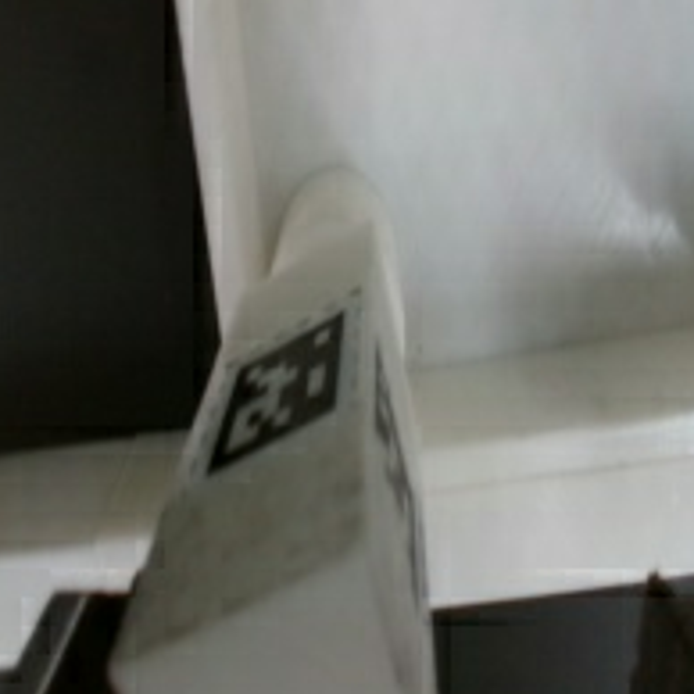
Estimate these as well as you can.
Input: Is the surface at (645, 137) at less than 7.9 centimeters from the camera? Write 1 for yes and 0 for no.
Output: 0
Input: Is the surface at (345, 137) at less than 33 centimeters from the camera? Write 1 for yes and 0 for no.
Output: 1
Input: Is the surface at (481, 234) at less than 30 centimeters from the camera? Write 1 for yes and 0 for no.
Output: 1
